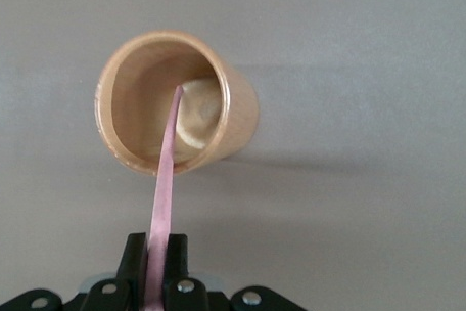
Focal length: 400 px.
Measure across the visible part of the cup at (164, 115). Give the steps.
Real span ≈ 8.1 cm
Edges: (124, 164), (217, 54)
Apparent span = √((217 − 124)² + (164 − 54)²) = 144 px
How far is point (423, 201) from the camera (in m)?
0.30
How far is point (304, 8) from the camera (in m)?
0.33
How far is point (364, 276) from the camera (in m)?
0.31
